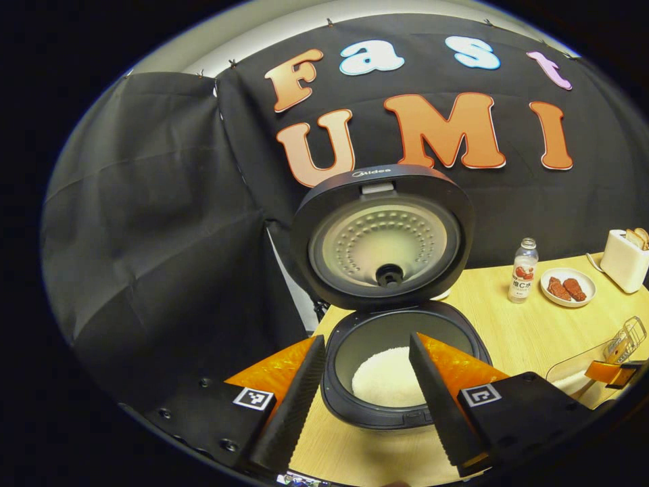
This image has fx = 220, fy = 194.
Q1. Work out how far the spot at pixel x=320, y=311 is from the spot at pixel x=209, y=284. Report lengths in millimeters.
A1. 717 mm

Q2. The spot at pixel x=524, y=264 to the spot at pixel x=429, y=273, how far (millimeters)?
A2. 321 mm

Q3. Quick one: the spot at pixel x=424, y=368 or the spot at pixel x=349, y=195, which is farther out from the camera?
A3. the spot at pixel x=349, y=195

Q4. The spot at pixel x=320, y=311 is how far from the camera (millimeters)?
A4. 1219 mm

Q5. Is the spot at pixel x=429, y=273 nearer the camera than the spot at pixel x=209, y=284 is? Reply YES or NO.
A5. YES

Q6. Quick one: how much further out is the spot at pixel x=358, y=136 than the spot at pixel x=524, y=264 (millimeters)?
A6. 306 mm

